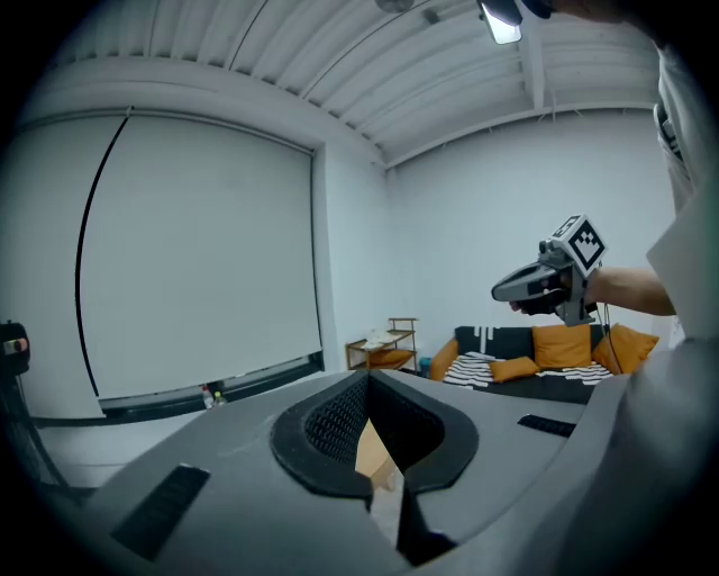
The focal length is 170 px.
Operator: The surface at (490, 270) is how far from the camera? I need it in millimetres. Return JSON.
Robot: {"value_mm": 1428}
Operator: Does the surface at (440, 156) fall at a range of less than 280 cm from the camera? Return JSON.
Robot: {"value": true}
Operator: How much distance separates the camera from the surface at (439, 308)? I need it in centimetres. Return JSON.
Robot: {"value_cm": 177.6}
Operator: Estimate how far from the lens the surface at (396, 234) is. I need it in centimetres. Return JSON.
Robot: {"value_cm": 206.7}
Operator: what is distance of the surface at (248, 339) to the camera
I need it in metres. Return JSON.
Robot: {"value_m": 1.007}
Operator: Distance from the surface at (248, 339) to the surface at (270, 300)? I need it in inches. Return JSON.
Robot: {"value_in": 12.2}
